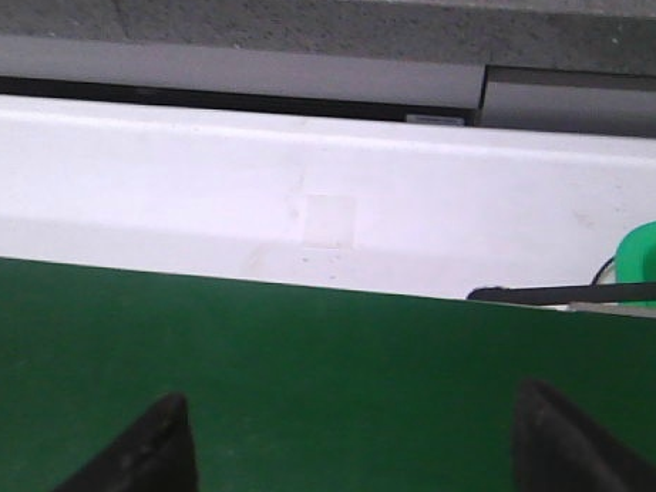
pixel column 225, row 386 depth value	281mm.
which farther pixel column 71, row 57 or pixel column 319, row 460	Pixel column 71, row 57.
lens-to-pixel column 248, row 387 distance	281mm.
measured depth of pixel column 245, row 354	289mm.
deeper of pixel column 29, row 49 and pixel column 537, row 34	Pixel column 29, row 49.
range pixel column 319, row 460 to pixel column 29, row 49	338mm.
